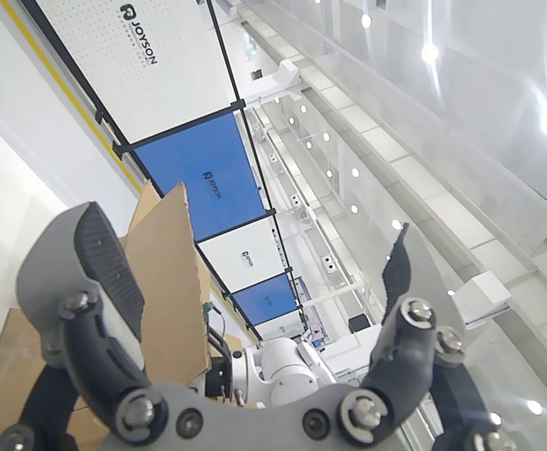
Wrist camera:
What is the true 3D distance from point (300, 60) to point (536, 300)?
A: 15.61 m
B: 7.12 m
B

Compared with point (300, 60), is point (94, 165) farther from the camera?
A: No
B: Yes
A

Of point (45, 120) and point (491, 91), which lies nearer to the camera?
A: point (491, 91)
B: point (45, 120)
B

